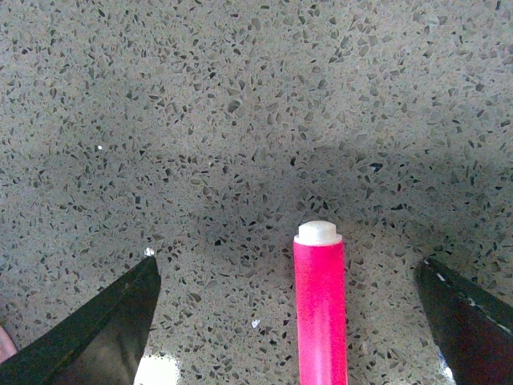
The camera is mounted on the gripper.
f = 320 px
finger-to-pink pen near (317, 242) gap = 1.4 centimetres
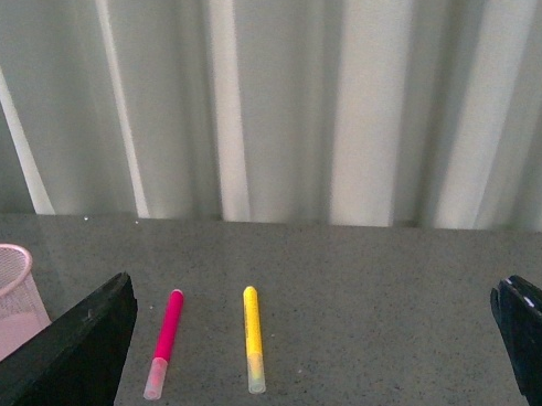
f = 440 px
finger-to-pink pen near (162, 354) gap = 37.8 centimetres
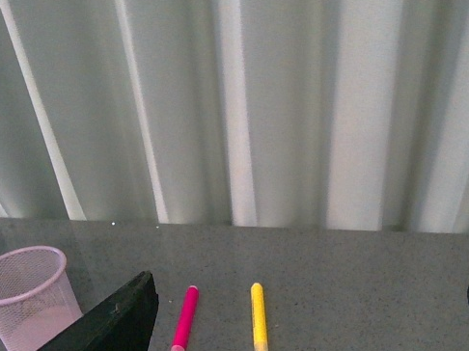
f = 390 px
finger-to-pink pen near (182, 333) gap = 38.5 centimetres
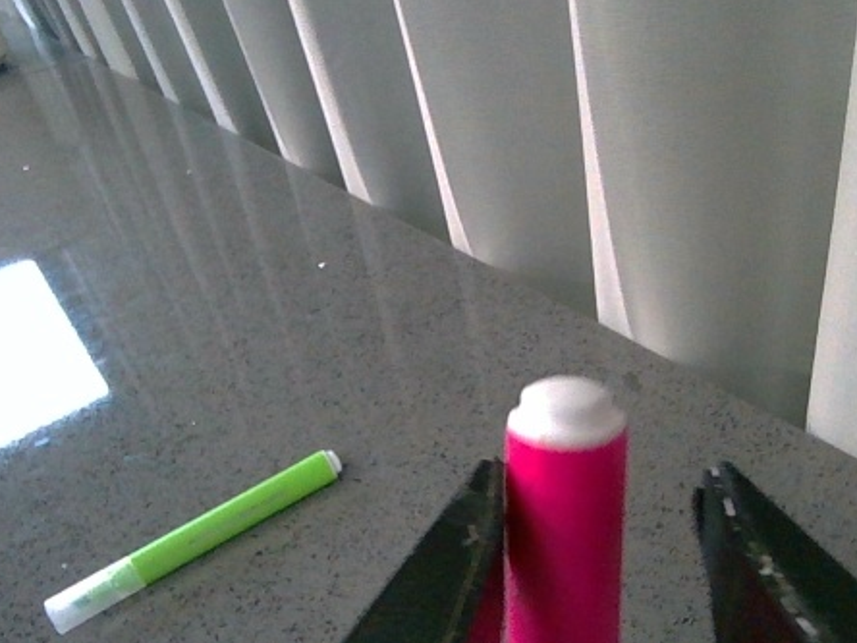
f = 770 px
finger-to-green marker near (197, 537) gap = 30.3 centimetres
